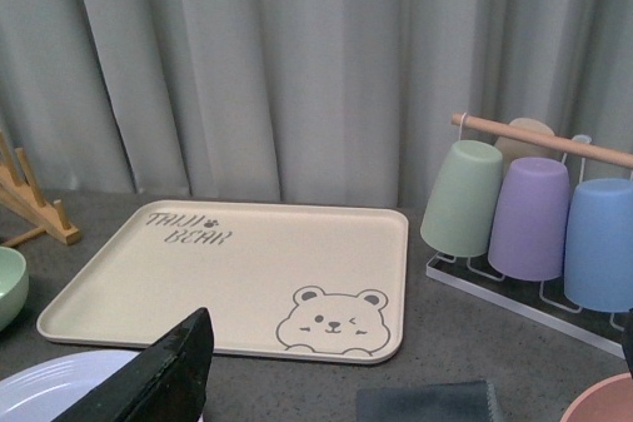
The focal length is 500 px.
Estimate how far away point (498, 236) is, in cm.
49.3
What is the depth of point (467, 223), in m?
0.507
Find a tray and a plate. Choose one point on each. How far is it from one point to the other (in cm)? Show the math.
Tray: pixel (295, 281), depth ≈ 57.9 cm
Plate: pixel (14, 408), depth ≈ 40.3 cm
Difference across the image ≈ 22.0 cm
Depth difference = 57.9 − 40.3 = 17.6 cm
Distance = √(difference across the image² + depth difference²) = √(22.0² + 17.6²) = 28.2 cm
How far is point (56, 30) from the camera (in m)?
0.637
